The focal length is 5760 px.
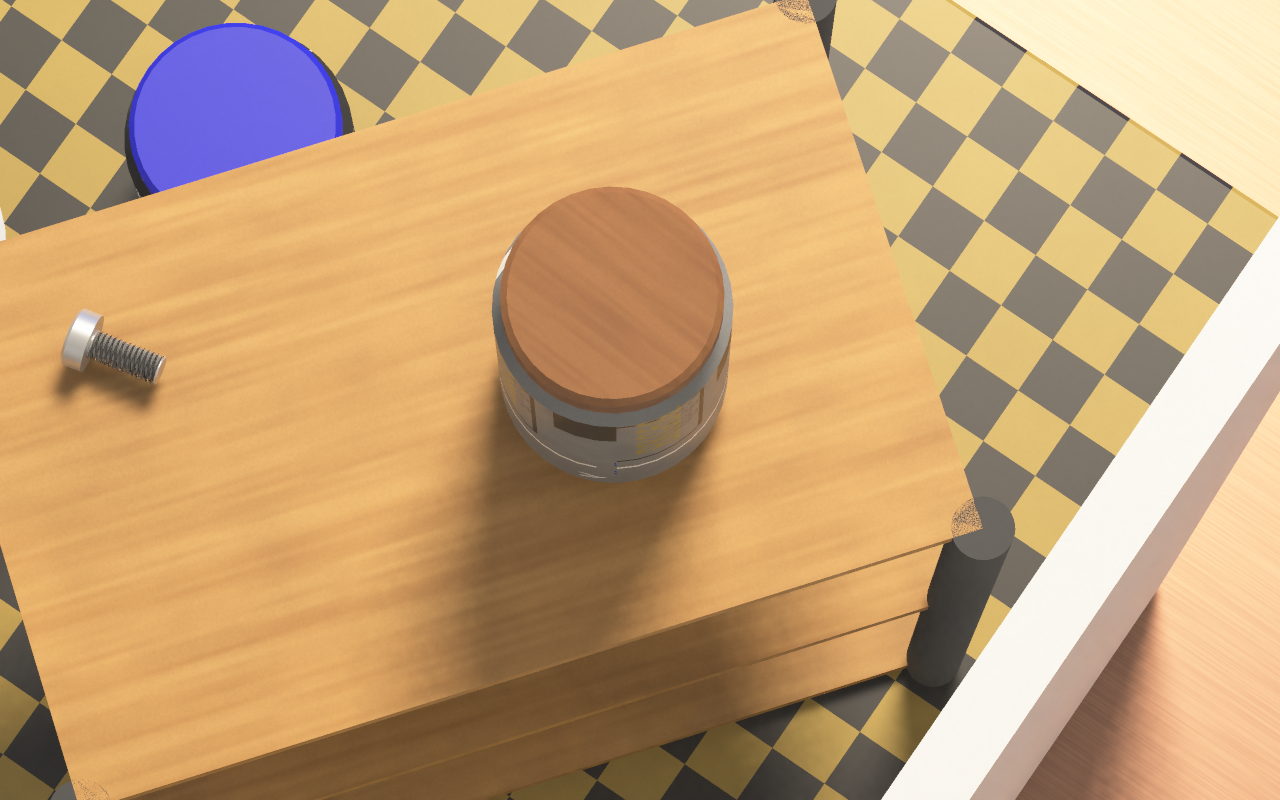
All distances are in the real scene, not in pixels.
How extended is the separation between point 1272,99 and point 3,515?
1.37m

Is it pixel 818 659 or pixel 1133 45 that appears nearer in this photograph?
pixel 818 659

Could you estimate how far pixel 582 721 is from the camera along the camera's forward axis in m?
2.10

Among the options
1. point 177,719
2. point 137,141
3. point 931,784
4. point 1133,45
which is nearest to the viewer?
point 931,784

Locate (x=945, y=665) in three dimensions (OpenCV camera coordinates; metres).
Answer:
(0.109, 0.095, 2.055)

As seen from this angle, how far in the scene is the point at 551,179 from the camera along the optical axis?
5.997 feet

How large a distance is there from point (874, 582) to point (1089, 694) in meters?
1.06

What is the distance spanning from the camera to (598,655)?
1.95 m

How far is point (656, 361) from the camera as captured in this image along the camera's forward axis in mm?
1688

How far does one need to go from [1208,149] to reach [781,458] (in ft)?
4.18

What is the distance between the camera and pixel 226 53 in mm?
2036

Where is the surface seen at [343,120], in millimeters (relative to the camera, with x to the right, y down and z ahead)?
(-105, -99, 2050)

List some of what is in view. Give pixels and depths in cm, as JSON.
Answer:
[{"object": "jar", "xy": [613, 334], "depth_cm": 168.9}]

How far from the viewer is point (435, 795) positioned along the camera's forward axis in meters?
2.10

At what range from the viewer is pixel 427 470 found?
181.1 centimetres

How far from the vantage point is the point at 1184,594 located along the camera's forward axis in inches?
118.45

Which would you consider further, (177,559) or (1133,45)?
(1133,45)

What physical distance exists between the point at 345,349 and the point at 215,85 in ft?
0.80
